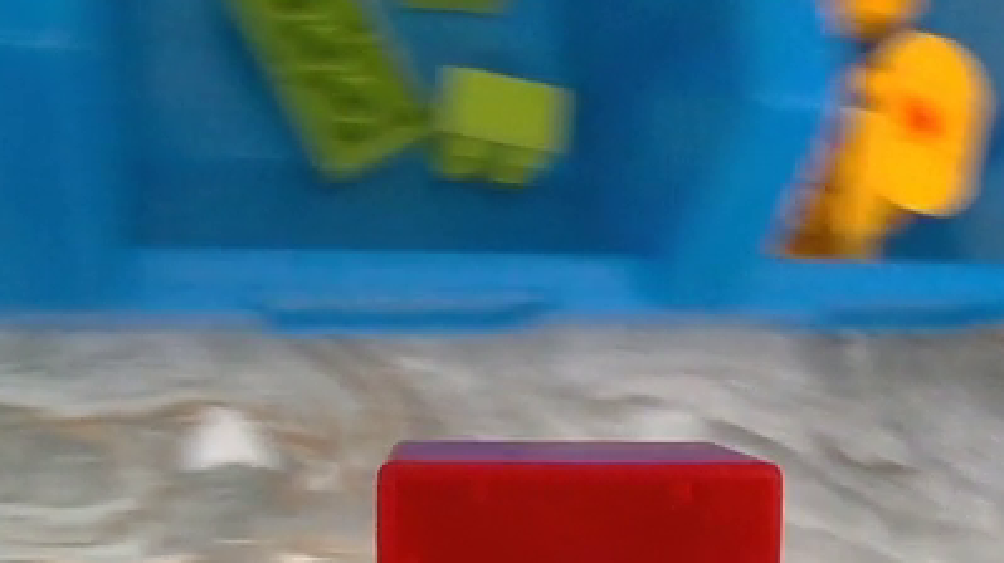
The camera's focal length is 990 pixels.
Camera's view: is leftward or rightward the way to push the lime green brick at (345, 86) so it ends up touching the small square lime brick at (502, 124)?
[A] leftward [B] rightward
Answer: B
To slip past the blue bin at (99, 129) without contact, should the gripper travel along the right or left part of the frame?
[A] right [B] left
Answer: A
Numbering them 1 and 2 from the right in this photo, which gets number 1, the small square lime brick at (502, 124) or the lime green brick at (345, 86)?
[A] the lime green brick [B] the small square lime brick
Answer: B
